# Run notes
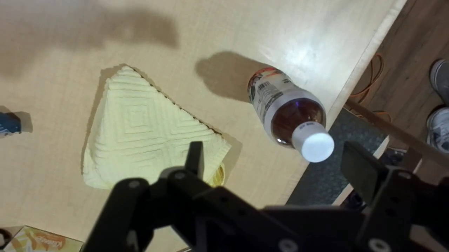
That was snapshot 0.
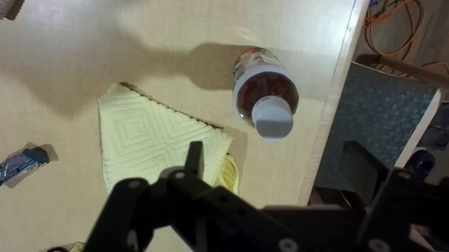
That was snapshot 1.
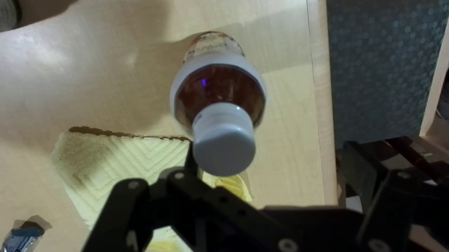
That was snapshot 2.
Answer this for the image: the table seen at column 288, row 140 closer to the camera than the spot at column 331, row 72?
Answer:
Yes
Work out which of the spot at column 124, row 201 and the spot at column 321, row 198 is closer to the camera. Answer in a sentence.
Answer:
Between the spot at column 124, row 201 and the spot at column 321, row 198, the one that comes first in depth is the spot at column 124, row 201.
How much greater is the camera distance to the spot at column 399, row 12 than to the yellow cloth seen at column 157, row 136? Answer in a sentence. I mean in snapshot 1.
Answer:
The spot at column 399, row 12 is farther from the camera than the yellow cloth seen at column 157, row 136 by 671 mm.
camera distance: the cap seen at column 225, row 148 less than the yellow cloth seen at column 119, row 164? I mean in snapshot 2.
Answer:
Yes
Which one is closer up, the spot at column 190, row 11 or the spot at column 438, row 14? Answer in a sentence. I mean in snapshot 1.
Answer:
Checking the spot at column 190, row 11 against the spot at column 438, row 14, the one with less depth is the spot at column 190, row 11.
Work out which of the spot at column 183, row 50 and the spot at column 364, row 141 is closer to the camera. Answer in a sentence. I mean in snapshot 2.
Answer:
Between the spot at column 183, row 50 and the spot at column 364, row 141, the one closer to the camera is the spot at column 183, row 50.
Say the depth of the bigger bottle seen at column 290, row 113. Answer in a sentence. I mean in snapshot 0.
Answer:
The distance between the lens and the bigger bottle seen at column 290, row 113 is 259 mm.
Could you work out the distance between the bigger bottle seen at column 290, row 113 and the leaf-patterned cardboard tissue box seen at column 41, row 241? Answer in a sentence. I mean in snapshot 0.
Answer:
The distance separating the bigger bottle seen at column 290, row 113 and the leaf-patterned cardboard tissue box seen at column 41, row 241 is roughly 515 mm.
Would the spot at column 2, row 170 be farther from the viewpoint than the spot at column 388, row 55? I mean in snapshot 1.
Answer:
No
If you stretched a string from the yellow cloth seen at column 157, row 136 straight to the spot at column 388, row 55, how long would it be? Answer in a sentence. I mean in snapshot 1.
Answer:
The direct distance between the yellow cloth seen at column 157, row 136 and the spot at column 388, row 55 works out to 1142 mm.
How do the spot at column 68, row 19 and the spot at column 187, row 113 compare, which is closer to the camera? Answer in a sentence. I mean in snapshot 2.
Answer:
Measured from the camera, the closer of the spot at column 68, row 19 and the spot at column 187, row 113 is the spot at column 187, row 113.
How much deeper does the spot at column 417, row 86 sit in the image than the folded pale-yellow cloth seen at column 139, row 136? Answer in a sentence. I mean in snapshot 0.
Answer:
The extra depth of the spot at column 417, row 86 over the folded pale-yellow cloth seen at column 139, row 136 is 925 mm.
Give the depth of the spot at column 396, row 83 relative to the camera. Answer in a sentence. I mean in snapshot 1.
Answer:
The z-distance from the camera to the spot at column 396, row 83 is 717 mm.
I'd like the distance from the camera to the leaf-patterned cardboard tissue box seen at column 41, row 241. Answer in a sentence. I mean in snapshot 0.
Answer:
The camera depth at the leaf-patterned cardboard tissue box seen at column 41, row 241 is 479 mm.
